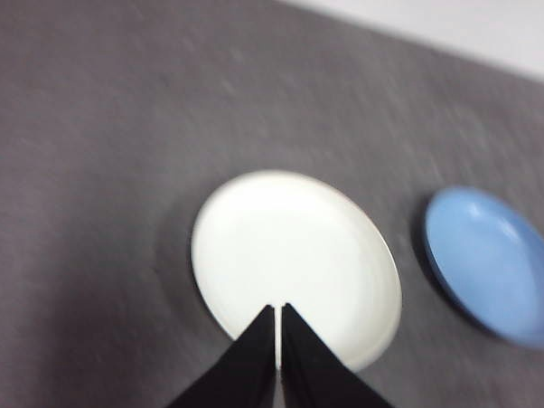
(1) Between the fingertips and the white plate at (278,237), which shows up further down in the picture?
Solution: The fingertips are further down in the picture.
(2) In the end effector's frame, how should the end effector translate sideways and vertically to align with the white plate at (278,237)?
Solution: 1 millimeter left; 90 millimeters down.
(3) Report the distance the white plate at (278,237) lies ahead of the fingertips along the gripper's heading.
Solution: 269 millimeters.
